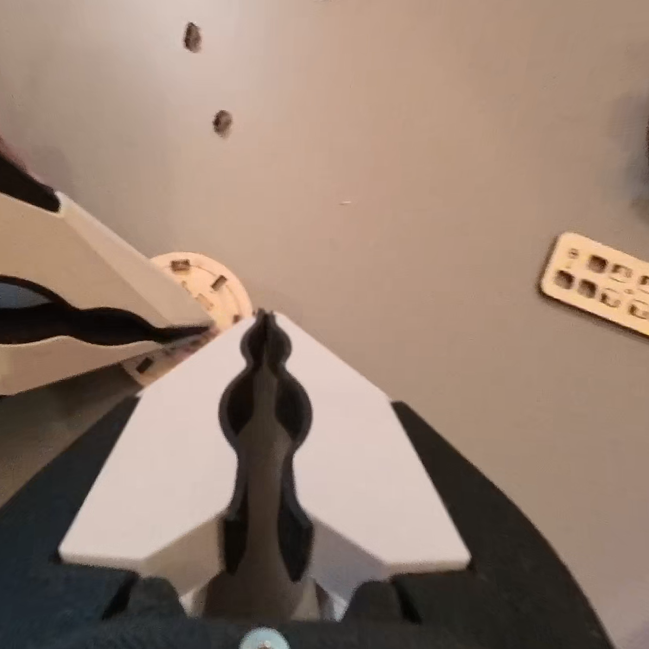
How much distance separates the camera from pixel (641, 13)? 19.0 cm
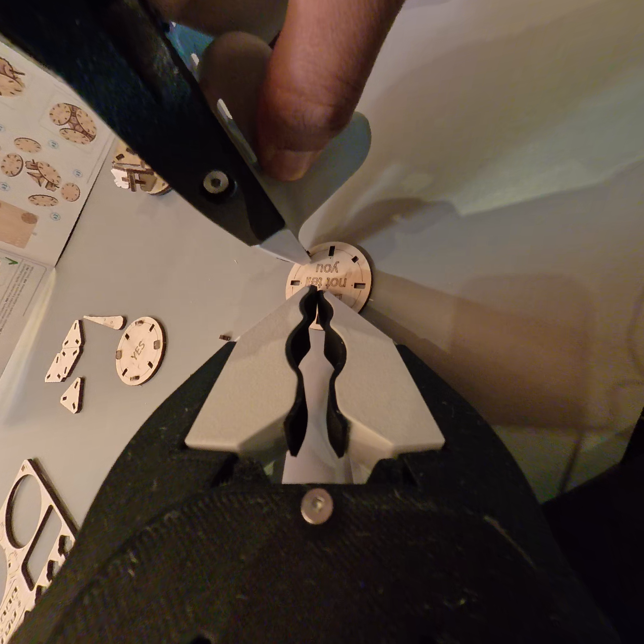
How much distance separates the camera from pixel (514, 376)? 11.3 cm
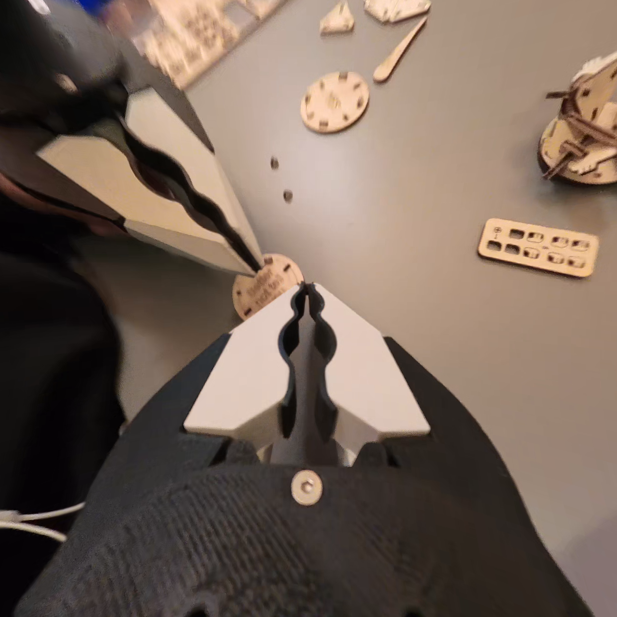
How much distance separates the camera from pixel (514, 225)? 15.1 cm
